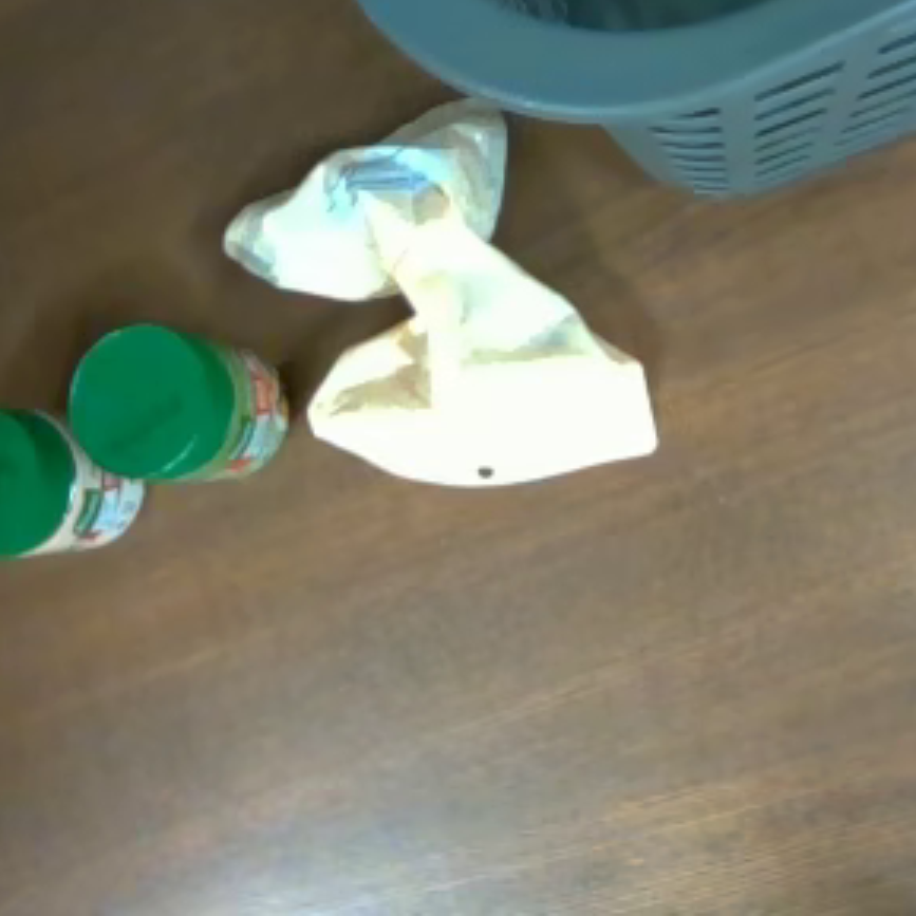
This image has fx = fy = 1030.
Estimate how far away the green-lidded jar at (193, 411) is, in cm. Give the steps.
Real span ≈ 9.6 cm
Edges: (71, 384), (284, 432)
Span in pixels = √((284 - 71)² + (432 - 384)²) = 218 px
Distance from the camera = focal length · real span / span in pixels = 1030 · 9.6 / 218 = 45.4 cm
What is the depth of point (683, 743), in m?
0.451
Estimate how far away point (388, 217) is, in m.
0.448
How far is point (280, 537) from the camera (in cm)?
50.3
